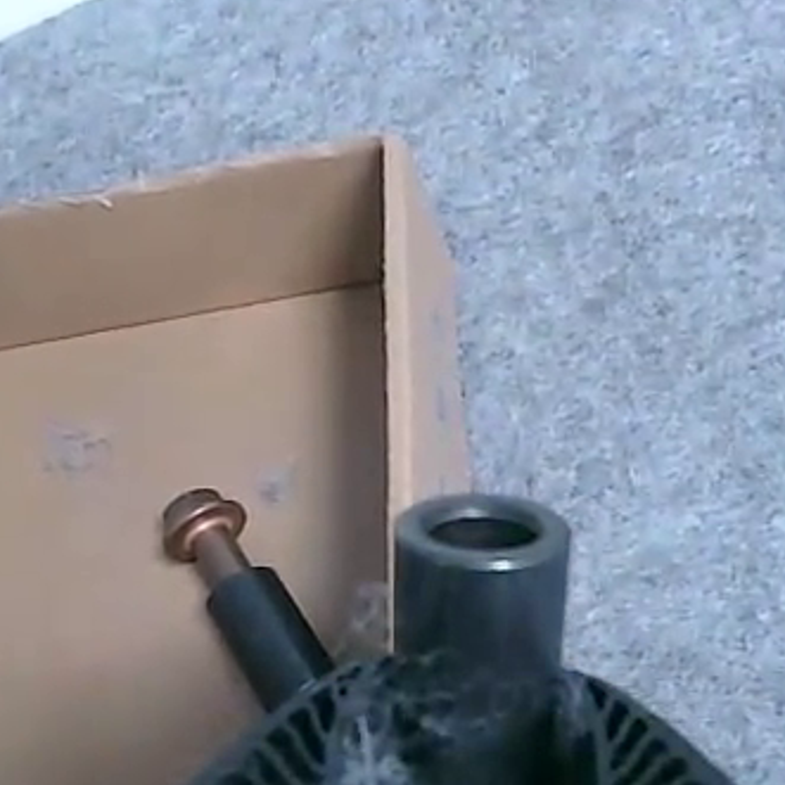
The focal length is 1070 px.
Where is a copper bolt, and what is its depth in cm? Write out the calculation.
Pixel: (205, 522)
Edge pixels: (202, 489), (206, 586)
Apparent size = √((206 - 202)² + (586 - 489)²) = 97 px
True size ≈ 2.3 cm
Distance = focal length · true size / apparent size = 1070 · 2.3 / 97 = 25.4 cm
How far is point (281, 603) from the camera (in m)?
0.245
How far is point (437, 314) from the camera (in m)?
0.262
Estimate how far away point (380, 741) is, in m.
0.113
